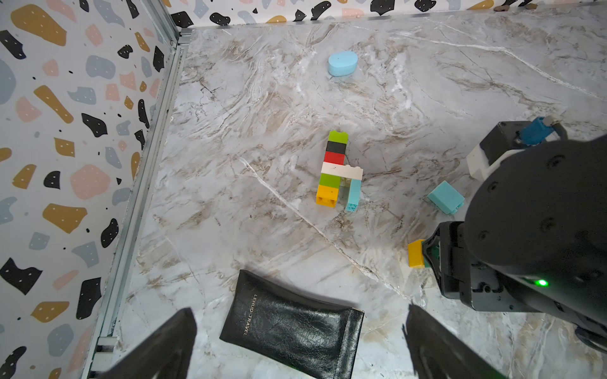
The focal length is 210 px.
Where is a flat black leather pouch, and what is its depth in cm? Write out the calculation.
Position in the image: (292, 334)
Endpoints: (231, 306), (356, 350)
Size in the image = sqrt((356 - 231)^2 + (350 - 306)^2) = 133 px
True size ≈ 17.2 cm
Depth = focal length * true size / size in the image = 210 * 17.2 / 133 = 27.2 cm
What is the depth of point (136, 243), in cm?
35.8
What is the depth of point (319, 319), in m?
0.279
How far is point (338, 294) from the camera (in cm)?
30.7
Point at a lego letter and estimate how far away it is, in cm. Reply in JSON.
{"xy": [337, 171], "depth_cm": 33.7}
